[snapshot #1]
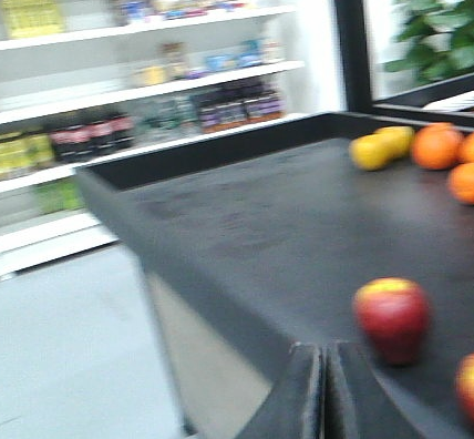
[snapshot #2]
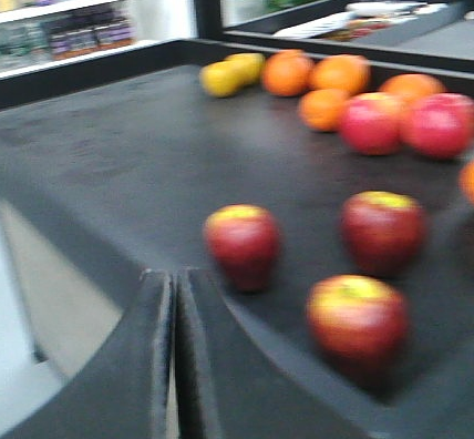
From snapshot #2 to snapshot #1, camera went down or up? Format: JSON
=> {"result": "up"}
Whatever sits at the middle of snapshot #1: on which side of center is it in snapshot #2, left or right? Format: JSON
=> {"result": "left"}
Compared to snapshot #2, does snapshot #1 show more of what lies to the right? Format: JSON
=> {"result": "no"}
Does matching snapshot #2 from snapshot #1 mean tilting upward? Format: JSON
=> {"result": "no"}
